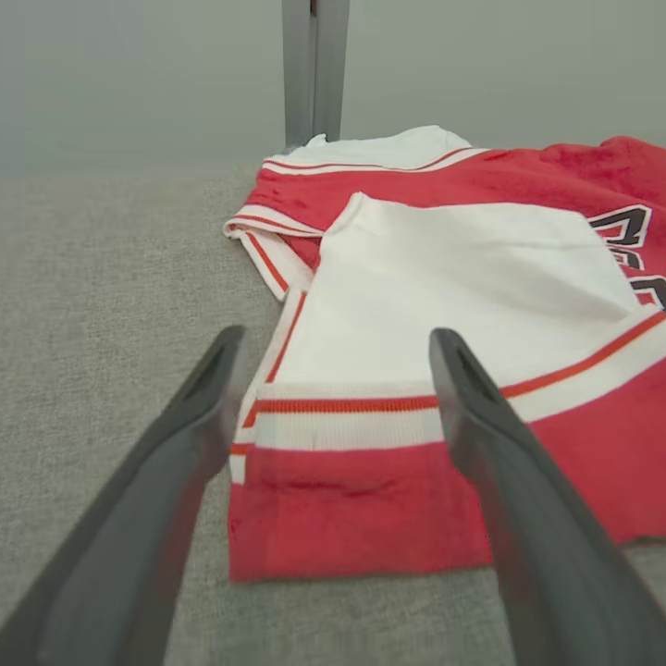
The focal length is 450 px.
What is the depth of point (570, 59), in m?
0.614
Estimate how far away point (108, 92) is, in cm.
51.0
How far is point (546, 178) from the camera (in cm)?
25.8
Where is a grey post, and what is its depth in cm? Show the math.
Pixel: (303, 65)
Edges: (284, 74), (344, 74)
Span in the image = 344 - 284 = 60 px
Real span ≈ 7.5 cm
Depth = focal length × real span / span in the image = 450 × 7.5 / 60 = 56.2 cm
